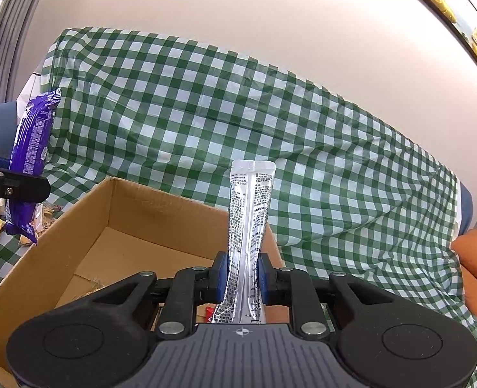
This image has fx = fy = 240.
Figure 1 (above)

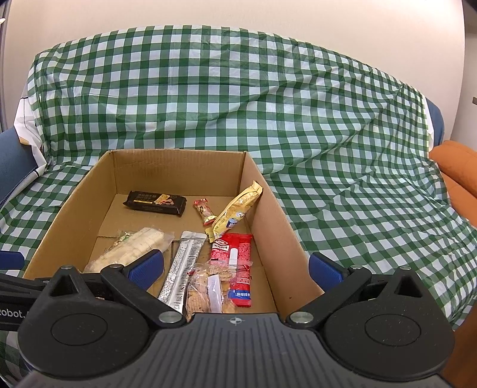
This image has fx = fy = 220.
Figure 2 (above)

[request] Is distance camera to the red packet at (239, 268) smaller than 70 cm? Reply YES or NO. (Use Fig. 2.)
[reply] YES
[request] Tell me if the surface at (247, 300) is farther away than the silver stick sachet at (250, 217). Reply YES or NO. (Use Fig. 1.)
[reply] NO
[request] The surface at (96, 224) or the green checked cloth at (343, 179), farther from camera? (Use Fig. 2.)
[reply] The green checked cloth at (343, 179) lies farther out.
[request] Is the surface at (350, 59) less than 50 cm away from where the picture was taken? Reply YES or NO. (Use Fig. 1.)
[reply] NO
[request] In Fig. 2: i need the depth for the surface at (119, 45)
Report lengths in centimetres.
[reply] Roughly 50.1 cm.
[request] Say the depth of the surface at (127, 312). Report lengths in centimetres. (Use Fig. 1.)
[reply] The depth is 6.1 cm.
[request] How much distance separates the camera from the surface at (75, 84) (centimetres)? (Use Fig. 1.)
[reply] The depth is 50.3 cm.
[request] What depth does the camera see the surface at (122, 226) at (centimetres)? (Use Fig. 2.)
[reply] It's 36.2 cm away.
